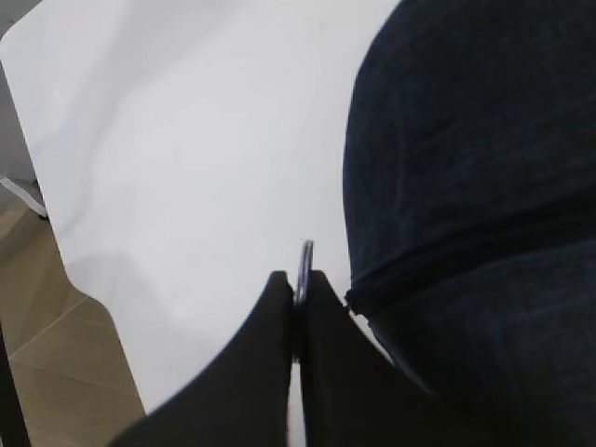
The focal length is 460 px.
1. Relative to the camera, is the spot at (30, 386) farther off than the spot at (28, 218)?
No.
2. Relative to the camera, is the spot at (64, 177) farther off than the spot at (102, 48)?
No.
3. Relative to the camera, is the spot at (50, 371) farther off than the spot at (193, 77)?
Yes.
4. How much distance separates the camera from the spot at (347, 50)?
Estimated at 0.374 m.
